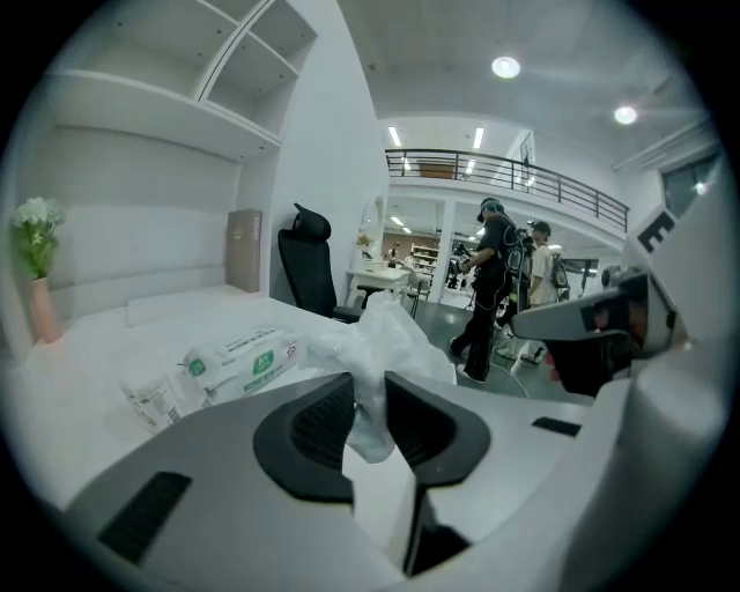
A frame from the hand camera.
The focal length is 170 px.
Compared with the point at (354,268), is the point at (263,161) closer to the camera? Return a boolean. Answer: true
Next, the distance between the point at (354,268) and the point at (513,385). (in cm) Answer: The segment joining the point at (354,268) and the point at (513,385) has a length of 186.0 cm.
Tell me the distance from the viewpoint to the point at (513,385). (in cm) Answer: In this image, the depth of the point at (513,385) is roughly 123.5 cm.
depth of the point at (368,353)
(in cm) Answer: The point at (368,353) sits 10.7 cm from the camera.
please estimate depth for the point at (412,364)
(in cm) Answer: Looking through the camera, the point at (412,364) is about 10.9 cm away.
